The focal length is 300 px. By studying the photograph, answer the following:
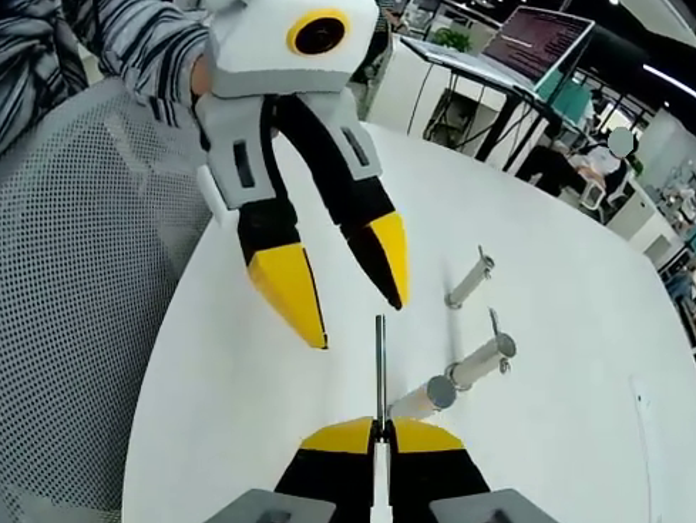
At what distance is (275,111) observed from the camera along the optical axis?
155mm

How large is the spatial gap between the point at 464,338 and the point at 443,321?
25mm

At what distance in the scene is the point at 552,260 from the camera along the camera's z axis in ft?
1.26

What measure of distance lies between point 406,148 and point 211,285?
1.255 ft

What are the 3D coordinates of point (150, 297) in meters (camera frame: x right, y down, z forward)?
(-0.173, 0.027, 0.220)

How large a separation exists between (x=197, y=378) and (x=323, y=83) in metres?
0.20

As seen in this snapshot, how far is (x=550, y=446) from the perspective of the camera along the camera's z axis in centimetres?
19.0

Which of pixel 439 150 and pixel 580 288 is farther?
pixel 439 150

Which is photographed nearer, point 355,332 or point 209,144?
point 209,144

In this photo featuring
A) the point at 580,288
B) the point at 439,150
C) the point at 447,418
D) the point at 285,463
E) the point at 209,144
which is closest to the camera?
the point at 209,144

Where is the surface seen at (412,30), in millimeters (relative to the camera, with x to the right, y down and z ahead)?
(682, -2697, 2671)

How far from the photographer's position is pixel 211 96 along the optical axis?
0.392ft

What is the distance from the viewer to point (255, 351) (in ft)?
0.66

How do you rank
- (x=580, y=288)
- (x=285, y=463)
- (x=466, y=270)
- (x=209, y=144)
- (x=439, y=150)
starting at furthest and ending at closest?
(x=439, y=150), (x=580, y=288), (x=466, y=270), (x=285, y=463), (x=209, y=144)

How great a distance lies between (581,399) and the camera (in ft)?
0.76

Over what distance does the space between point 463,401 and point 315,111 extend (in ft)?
0.75

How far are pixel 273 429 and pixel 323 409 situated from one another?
0.04m

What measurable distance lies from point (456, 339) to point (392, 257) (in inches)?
5.60

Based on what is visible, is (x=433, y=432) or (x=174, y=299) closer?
(x=433, y=432)

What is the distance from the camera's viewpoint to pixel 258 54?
0.10 metres

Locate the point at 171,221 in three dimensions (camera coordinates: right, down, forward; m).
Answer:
(-0.166, -0.040, 0.247)

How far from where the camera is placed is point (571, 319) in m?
0.31

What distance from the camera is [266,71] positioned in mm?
115
